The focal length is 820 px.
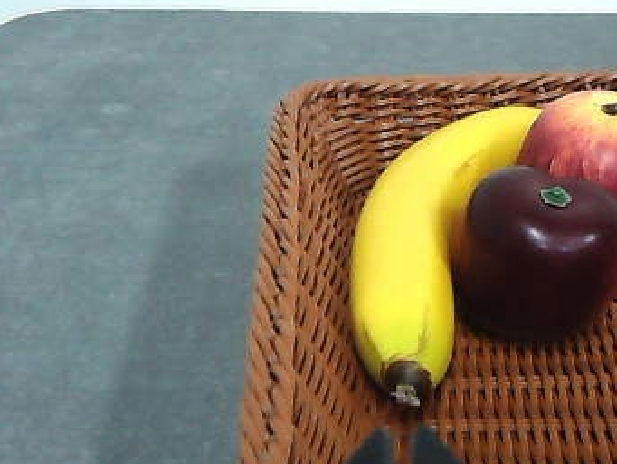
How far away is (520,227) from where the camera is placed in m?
0.270

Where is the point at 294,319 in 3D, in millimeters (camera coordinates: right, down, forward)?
(-4, 26, 241)

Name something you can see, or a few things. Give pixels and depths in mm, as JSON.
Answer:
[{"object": "red-orange round fruit", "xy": [614, 154], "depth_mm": 303}, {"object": "yellow banana", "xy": [408, 254], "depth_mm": 286}, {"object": "dark purple-red apple", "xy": [541, 254], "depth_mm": 267}]

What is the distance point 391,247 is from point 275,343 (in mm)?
76

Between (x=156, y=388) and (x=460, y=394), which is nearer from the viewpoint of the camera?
(x=460, y=394)

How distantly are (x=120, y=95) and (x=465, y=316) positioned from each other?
326 mm

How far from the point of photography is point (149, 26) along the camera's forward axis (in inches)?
26.76

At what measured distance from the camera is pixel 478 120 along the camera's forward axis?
367mm

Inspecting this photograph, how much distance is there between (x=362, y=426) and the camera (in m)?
0.265

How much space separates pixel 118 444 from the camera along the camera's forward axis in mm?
285

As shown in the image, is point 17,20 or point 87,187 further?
point 17,20

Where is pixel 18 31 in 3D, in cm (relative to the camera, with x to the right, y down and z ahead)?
(-22.3, -15.6, 67.9)

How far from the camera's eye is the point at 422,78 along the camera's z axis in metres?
0.398

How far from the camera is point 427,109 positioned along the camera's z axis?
1.289 feet

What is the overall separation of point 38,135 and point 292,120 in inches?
8.28

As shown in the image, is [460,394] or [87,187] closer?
[460,394]

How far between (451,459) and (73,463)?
202mm

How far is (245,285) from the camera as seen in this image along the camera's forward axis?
363 mm
